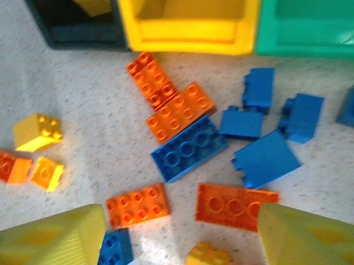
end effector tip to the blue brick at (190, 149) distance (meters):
0.10
